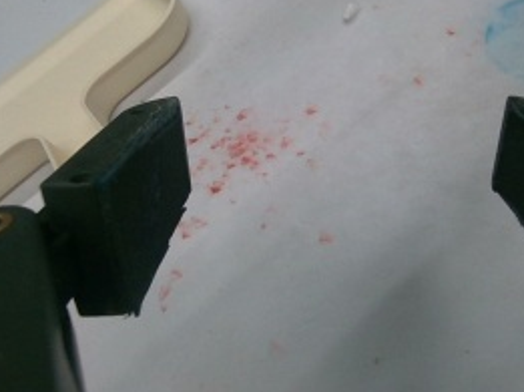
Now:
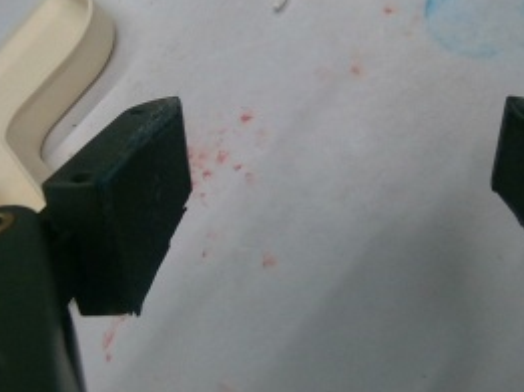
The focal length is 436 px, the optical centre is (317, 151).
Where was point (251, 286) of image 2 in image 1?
[308, 258]
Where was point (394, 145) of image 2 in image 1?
[450, 149]
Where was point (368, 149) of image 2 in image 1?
[425, 150]
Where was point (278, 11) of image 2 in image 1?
[347, 21]
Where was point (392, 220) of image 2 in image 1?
[445, 213]
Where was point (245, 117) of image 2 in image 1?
[310, 111]
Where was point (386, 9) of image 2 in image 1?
[449, 31]
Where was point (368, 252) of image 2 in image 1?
[421, 238]
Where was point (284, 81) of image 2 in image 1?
[349, 83]
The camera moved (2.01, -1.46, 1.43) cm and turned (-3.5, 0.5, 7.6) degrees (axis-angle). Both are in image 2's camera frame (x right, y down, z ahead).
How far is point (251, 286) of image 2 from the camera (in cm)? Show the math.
Same point in image 1: (308, 258)
Lens distortion: small
Corrected for the turn = (308, 258) rotated by (3.5, -0.5, -7.6) degrees = (317, 231)
Shift in x = 317 - 251 = 66 px
Pixels from centre = 317 - 317 = 0 px
Depth = (focal length * move right - pixels from centre * move ahead) / shift = (436 * 2.01 - 0 * 1.43) / 66 = (876.36 - 0) / 66 = 876.36 / 66 = 13.3 cm
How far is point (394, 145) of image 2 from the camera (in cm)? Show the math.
Same point in image 1: (450, 149)
Lens distortion: small
Corrected for the turn = (450, 149) rotated by (3.5, -0.5, -7.6) degrees = (443, 105)
Shift in x = 443 - 394 = 49 px
Pixels from centre = 443 - 317 = 126 px
Depth = (focal length * move right - pixels from centre * move ahead) / shift = (436 * 2.01 - 126 * 1.43) / 49 = (876.36 - 180.18) / 49 = 696.18 / 49 = 14.2 cm
